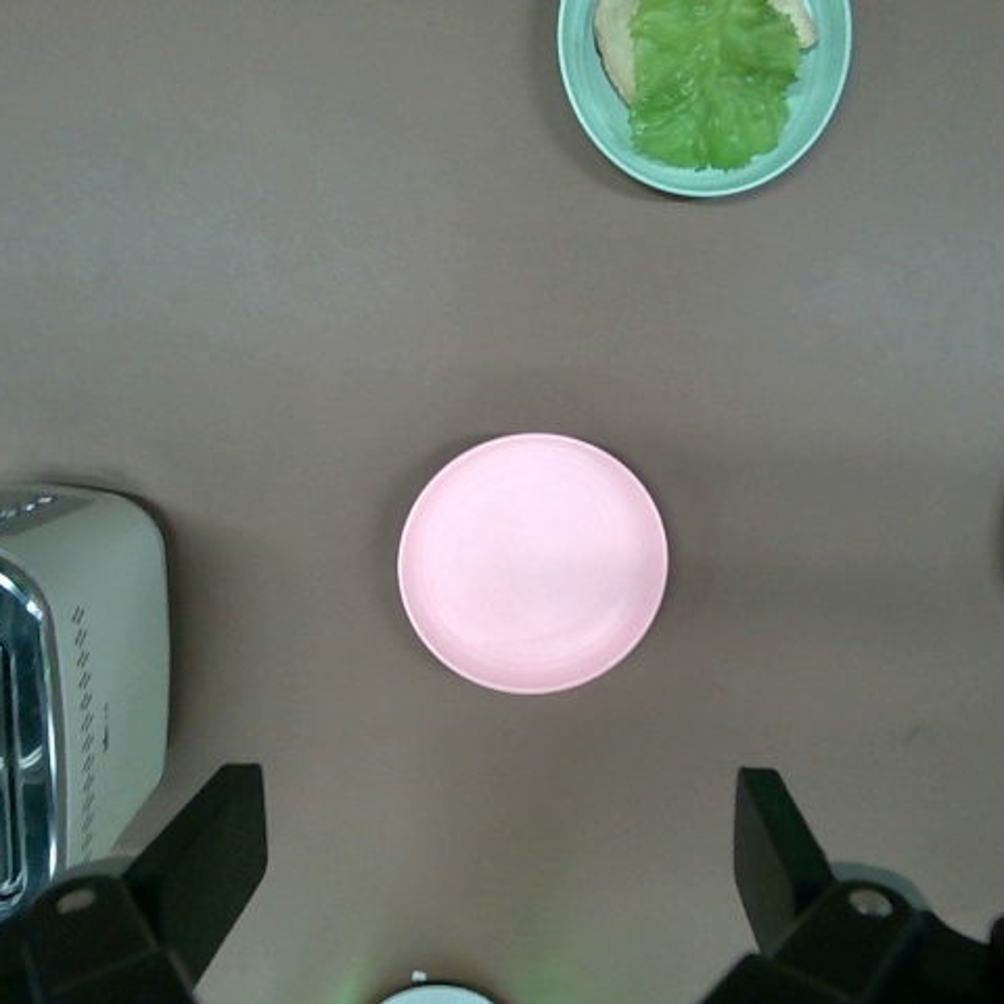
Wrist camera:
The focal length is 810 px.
Where along the depth axis is the blue plate at pixel x=816, y=95, counting from the camera?
Approx. 555 mm

Any idea how wide the pink plate at pixel x=532, y=544 is?
Approx. 199 mm

Quick check: how far is the blue plate at pixel x=816, y=95 from the pink plate at pixel x=532, y=544?
Approx. 374 mm

